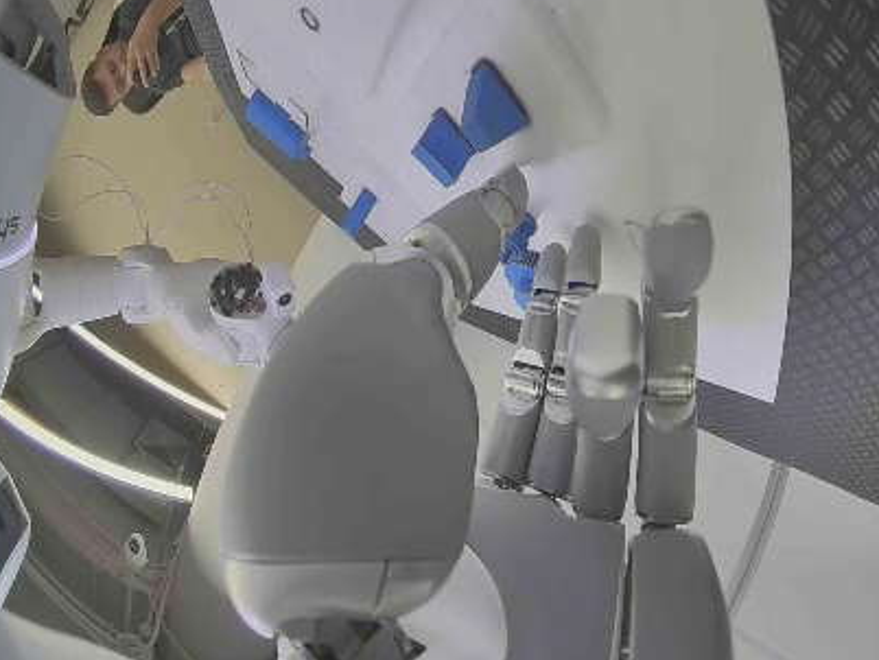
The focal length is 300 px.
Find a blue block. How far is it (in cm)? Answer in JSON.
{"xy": [495, 112], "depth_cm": 8.4}
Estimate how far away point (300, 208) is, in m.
1.44
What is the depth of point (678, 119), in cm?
6.4
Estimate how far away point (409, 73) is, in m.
0.12
